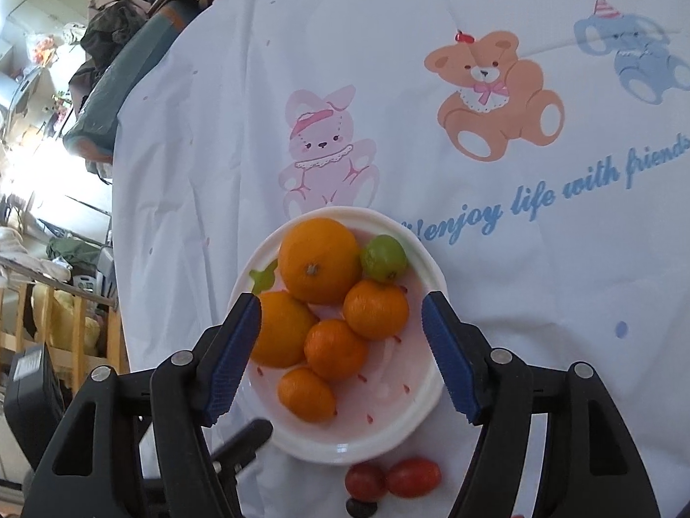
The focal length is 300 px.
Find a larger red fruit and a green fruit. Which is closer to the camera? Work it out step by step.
Larger red fruit: pixel (401, 477), depth: about 13.7 cm
Green fruit: pixel (384, 260), depth: about 19.0 cm
Comparison: 13.7 < 19.0
Closer: larger red fruit
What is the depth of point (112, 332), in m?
1.182
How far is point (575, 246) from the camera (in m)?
0.146
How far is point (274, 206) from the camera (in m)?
0.293
